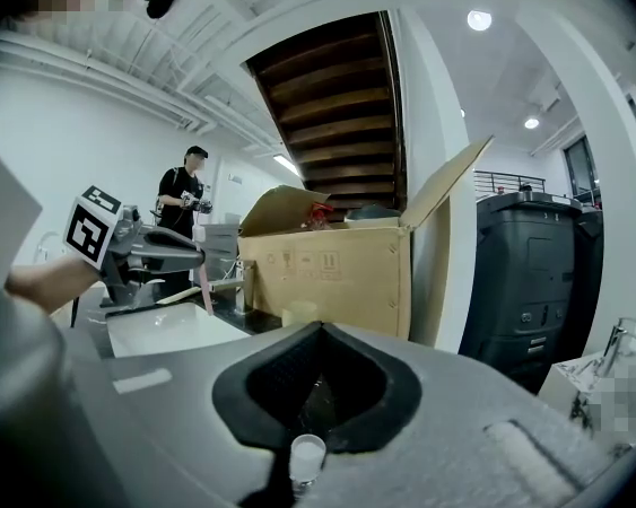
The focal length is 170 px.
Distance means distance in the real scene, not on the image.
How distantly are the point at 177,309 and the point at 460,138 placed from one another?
3.637 ft

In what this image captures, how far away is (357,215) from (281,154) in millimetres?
2112

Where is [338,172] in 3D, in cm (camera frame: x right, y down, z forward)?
(24.0, -97.5, 189.0)

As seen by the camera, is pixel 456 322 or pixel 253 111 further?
pixel 253 111

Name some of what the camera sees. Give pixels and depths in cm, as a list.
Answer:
- cup [297, 315]: 33.0 cm

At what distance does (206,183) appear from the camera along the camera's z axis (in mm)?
2100

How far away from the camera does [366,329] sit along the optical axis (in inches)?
15.12

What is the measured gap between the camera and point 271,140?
7.293 ft

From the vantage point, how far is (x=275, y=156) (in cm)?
256.2

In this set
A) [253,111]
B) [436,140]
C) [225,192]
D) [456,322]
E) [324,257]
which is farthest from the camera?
[225,192]

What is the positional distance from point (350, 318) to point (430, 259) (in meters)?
0.56

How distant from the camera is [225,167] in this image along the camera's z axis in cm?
230.1

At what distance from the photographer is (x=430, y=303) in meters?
0.63

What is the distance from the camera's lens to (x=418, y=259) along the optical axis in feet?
3.45

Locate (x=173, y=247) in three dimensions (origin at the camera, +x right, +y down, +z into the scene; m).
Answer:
(-0.212, -0.006, 0.208)

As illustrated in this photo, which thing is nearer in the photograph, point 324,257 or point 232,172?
point 324,257

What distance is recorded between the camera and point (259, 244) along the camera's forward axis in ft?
1.60

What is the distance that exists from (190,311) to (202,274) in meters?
0.36
